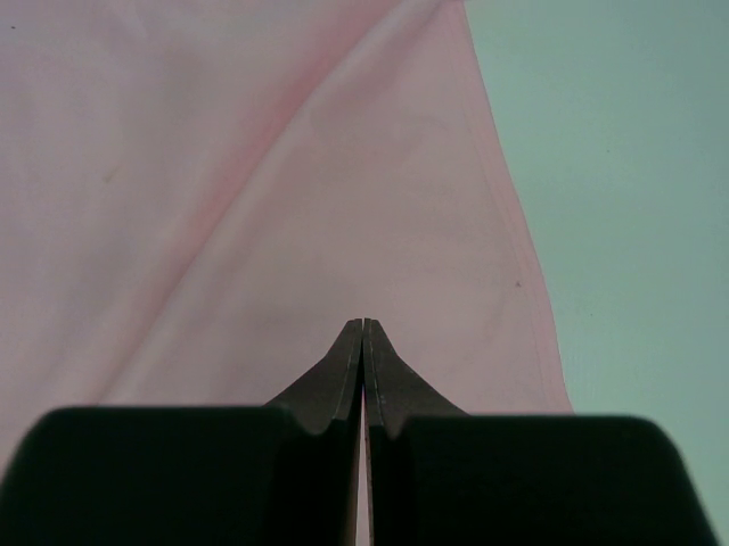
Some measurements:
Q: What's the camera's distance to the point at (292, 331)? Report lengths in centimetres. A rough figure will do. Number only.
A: 27
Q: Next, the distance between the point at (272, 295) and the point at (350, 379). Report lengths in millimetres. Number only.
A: 186
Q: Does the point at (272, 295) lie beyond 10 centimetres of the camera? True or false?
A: true
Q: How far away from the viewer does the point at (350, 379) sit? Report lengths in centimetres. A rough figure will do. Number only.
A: 9
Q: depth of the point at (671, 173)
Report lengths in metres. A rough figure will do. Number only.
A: 0.34
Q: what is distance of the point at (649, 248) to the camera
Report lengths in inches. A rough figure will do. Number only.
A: 13
